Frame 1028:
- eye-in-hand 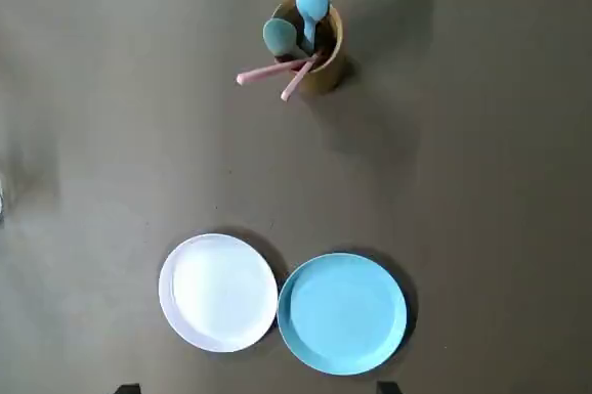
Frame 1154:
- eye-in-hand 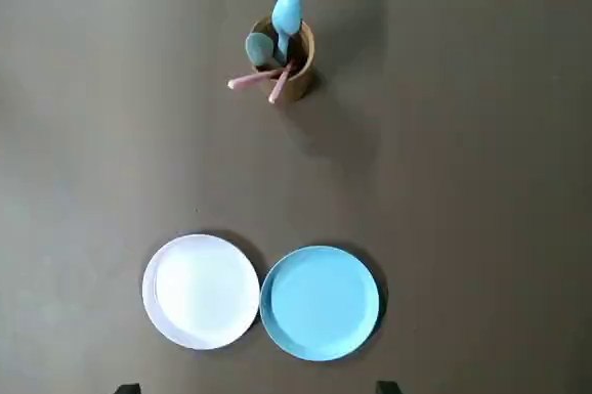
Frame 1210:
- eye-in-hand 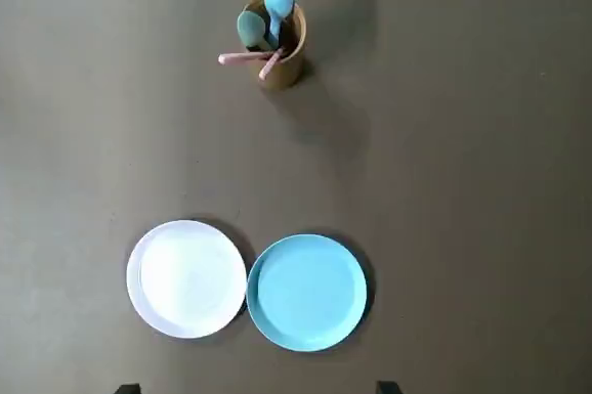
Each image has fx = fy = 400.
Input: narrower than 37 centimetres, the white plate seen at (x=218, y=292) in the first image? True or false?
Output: True
